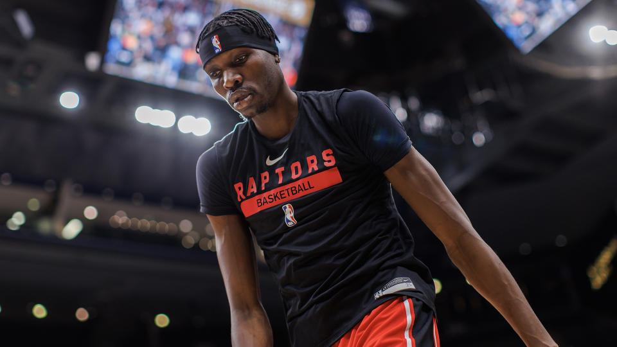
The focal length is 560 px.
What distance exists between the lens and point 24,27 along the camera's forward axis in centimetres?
615

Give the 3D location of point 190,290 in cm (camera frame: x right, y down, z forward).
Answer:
(-174, 172, 828)

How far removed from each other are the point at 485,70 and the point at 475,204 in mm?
2636

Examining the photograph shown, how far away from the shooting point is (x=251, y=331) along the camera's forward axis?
1.44 meters

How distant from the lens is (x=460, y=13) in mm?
7922

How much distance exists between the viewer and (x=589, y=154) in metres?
9.12

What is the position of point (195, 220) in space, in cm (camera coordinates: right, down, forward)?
(-165, 69, 820)

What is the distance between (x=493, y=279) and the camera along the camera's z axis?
48.2 inches

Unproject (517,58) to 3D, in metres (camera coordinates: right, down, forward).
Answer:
(2.69, -1.47, 7.20)

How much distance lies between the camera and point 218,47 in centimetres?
137

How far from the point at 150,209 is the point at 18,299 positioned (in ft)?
7.34

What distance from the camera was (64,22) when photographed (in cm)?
681

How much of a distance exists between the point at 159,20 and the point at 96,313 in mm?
4791

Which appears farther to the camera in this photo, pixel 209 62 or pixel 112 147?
pixel 112 147

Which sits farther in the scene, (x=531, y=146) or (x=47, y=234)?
(x=531, y=146)

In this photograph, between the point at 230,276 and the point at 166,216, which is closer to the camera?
the point at 230,276

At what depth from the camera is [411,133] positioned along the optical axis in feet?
25.9

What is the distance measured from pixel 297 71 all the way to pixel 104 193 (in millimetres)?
3177

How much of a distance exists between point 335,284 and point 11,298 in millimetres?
7917

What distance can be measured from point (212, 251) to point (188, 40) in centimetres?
326

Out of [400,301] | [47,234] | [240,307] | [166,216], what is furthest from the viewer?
[166,216]

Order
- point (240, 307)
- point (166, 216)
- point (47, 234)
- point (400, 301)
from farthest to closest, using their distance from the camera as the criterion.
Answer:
point (166, 216) > point (47, 234) > point (240, 307) > point (400, 301)

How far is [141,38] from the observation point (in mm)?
5969
